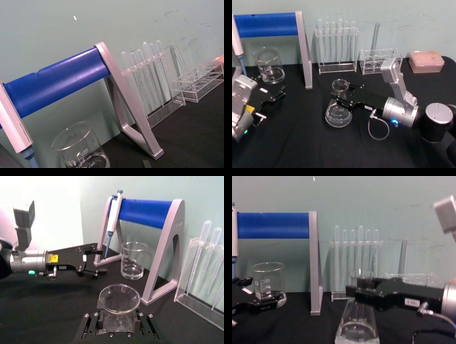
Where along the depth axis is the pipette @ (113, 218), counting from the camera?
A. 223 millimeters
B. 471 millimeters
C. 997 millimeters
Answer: B
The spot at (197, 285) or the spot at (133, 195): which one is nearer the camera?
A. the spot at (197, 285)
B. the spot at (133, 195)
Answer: A
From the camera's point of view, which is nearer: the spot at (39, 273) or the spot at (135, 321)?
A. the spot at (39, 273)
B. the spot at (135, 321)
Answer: B
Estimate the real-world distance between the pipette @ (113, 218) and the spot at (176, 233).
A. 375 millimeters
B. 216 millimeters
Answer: B
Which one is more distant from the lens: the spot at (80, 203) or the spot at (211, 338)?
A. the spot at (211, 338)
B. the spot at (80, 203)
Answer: B
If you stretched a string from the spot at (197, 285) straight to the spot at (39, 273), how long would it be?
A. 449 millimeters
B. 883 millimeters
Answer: A
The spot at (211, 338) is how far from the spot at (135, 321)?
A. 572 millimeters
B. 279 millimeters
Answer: B
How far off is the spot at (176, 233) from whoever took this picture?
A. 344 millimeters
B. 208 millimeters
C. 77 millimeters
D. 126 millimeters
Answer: A
